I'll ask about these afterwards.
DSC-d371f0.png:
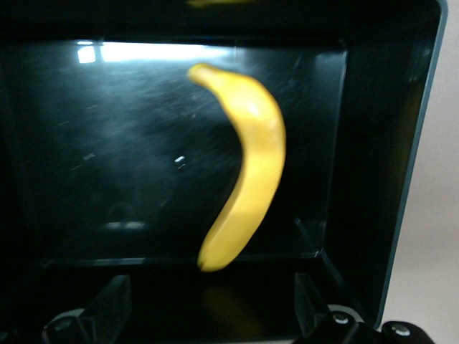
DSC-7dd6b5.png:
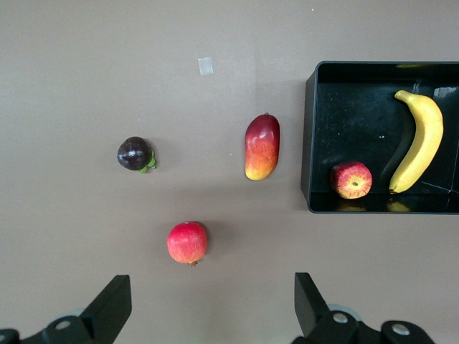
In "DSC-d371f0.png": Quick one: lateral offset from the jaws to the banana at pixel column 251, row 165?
2.7 cm to the right.
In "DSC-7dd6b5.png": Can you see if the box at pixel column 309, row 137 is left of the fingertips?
No
